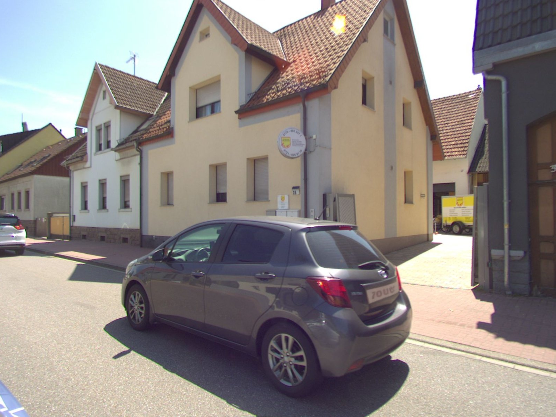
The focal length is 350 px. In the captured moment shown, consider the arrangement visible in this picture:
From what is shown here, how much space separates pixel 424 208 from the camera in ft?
49.7

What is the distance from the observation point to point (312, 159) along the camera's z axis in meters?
9.19

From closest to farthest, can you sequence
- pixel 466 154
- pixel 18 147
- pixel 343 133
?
pixel 343 133 → pixel 466 154 → pixel 18 147

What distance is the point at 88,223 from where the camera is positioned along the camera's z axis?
18.8m

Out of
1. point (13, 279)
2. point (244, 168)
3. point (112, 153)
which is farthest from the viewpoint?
point (112, 153)

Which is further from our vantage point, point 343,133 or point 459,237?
point 459,237

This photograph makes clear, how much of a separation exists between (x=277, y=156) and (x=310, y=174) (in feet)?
4.33

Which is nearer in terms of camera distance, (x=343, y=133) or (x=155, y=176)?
(x=343, y=133)

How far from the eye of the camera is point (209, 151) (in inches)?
471

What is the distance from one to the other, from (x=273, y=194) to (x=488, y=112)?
5461mm

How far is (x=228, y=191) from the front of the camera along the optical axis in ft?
36.9

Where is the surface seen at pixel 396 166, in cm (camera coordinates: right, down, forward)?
(438, -149, 1300)

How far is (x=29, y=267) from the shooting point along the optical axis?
10041 mm

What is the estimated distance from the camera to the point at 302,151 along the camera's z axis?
9074 mm

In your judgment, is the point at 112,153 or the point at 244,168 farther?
the point at 112,153

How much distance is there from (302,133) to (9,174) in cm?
3445

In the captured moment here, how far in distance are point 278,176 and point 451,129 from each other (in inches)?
712

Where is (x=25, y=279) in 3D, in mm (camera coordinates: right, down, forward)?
(-6026, 1640, 8034)

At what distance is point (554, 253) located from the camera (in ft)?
21.0

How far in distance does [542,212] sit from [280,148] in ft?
20.0

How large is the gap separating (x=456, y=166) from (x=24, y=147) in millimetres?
38997

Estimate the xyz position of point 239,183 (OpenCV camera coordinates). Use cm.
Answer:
(-123, -78, 1096)

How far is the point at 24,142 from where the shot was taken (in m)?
34.3
